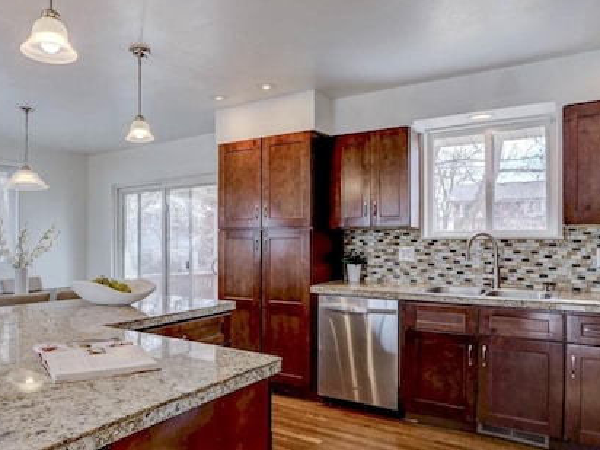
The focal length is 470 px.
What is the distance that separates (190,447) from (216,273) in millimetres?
4045

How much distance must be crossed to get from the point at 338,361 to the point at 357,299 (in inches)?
20.1

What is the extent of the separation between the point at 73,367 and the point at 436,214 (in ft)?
10.8

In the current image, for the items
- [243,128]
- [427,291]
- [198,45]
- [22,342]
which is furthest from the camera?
[243,128]

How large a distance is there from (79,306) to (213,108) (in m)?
2.41

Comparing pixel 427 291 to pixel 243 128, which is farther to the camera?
pixel 243 128

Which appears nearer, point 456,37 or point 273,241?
point 456,37

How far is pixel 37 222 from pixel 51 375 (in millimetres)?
5116

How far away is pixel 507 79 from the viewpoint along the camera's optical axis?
140 inches

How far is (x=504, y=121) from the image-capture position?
12.4 ft

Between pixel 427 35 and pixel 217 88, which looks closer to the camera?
pixel 427 35

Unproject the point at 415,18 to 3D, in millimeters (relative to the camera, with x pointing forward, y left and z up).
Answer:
(2695, -600, 1101)

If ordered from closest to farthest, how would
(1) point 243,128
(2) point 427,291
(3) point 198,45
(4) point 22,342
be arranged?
(4) point 22,342 < (3) point 198,45 < (2) point 427,291 < (1) point 243,128

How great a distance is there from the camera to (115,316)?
2.10m

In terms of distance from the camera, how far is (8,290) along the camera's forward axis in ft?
13.9

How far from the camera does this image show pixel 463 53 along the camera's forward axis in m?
3.22

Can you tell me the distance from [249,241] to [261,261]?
0.69 ft

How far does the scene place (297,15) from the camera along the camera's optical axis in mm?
2584

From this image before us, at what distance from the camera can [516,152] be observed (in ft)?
12.3

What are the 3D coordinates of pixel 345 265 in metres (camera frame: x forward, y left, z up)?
(4.15, -0.38, -0.36)

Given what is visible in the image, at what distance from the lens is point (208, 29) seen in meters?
2.69

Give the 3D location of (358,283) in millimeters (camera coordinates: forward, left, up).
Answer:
(3950, -465, -484)

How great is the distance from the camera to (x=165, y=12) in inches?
96.2
